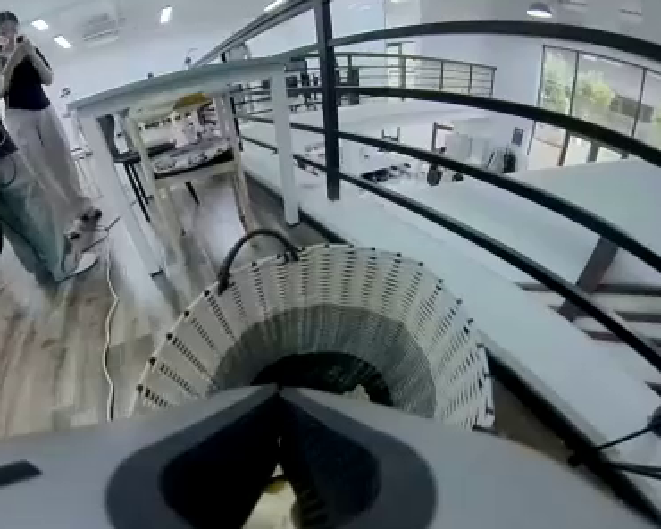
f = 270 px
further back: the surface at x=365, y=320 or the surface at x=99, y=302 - The surface at x=99, y=302.
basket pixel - x=343, y=306
